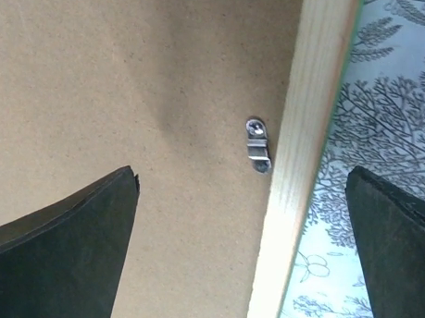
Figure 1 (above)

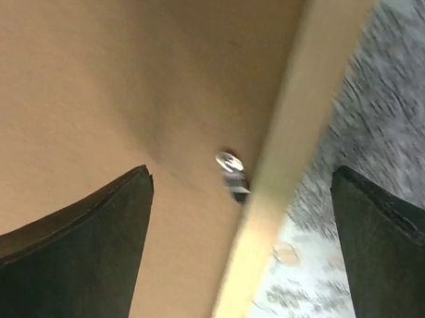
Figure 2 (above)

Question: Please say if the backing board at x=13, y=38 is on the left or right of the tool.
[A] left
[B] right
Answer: A

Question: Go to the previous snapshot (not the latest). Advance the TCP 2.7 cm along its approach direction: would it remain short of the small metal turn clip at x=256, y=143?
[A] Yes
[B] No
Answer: B

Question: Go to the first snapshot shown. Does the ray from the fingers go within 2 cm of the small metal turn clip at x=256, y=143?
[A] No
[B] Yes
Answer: B

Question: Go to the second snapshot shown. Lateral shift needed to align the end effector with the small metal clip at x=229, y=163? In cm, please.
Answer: left: 0.4 cm

